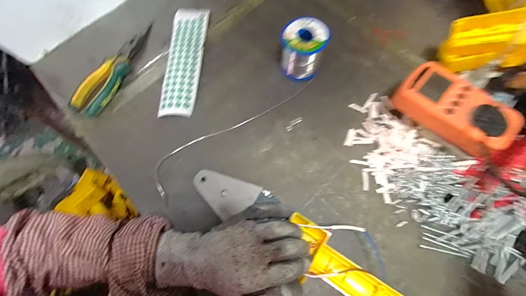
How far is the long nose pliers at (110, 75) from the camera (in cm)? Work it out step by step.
Edge pixels: (153, 23), (76, 111)
Actual size across the line of sight ≈ 19.7 cm
Size in pixels = √((153 - 76)² + (111 - 23)²) = 117 px
Focal length ≈ 220 px
Depth = focal length × actual size / size in pixels = 220 × 19.7 / 117 = 37.0 cm
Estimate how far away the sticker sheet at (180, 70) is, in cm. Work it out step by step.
Edge pixels: (192, 9), (175, 115)
Actual size across the line of sight ≈ 18.5 cm
Size in pixels = √((192 - 175)² + (115 - 9)²) = 107 px
Depth = focal length × actual size / size in pixels = 220 × 18.5 / 107 = 38.0 cm
